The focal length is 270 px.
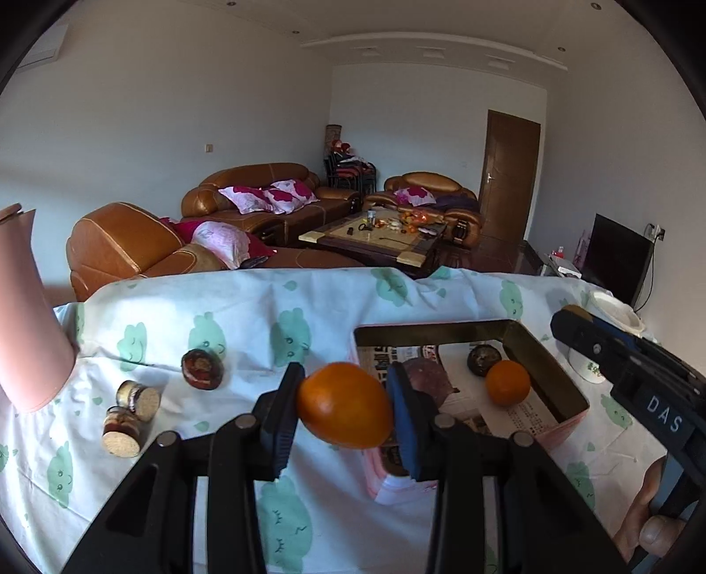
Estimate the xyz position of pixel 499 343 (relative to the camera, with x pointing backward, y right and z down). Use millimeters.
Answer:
(-291, 189, 50)

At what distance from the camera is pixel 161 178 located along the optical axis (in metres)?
1.80

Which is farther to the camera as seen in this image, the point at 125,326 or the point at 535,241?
the point at 535,241

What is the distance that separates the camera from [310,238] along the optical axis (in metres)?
1.66

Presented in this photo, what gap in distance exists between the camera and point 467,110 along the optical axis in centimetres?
307.0

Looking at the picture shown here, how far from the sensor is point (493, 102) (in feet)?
9.29

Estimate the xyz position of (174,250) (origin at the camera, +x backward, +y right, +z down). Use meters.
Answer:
(-0.932, -0.700, -0.213)

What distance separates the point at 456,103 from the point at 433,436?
465.6 cm

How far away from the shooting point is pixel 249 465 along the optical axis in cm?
6.3

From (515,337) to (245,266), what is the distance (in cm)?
123.2

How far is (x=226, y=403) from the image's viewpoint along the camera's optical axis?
0.692ft

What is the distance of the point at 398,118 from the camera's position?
351.4cm

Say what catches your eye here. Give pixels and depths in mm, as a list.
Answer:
- cloth-covered table (308, 520): 127 mm
- orange (344, 404): 93 mm

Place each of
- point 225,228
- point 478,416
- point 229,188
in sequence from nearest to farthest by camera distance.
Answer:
1. point 478,416
2. point 225,228
3. point 229,188

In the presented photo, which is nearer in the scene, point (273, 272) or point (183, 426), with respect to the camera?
point (183, 426)

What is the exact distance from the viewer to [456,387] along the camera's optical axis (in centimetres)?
24.1

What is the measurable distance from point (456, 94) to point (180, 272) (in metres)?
4.45

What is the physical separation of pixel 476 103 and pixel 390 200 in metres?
2.29
